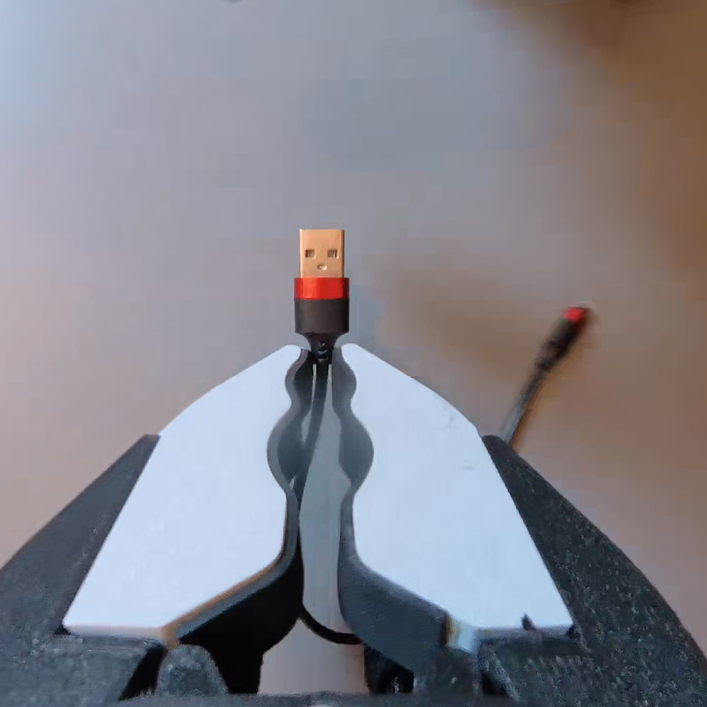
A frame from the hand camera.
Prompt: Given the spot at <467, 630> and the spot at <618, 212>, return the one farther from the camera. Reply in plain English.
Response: Between the spot at <618, 212> and the spot at <467, 630>, the one that lies farther from the camera is the spot at <618, 212>.

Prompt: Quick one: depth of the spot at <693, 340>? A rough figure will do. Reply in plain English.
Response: The camera sees the spot at <693, 340> at a depth of 23 cm.

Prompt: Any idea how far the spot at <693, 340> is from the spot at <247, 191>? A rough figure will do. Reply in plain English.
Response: The spot at <693, 340> and the spot at <247, 191> sit about 19 cm from each other.

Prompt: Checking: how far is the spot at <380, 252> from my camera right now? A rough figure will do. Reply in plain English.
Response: In this image, the depth of the spot at <380, 252> is roughly 19 cm.

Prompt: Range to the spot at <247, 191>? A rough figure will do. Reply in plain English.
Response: The picture puts the spot at <247, 191> at a depth of 18 cm.

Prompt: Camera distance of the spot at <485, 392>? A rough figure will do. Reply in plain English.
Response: The spot at <485, 392> sits 20 cm from the camera.

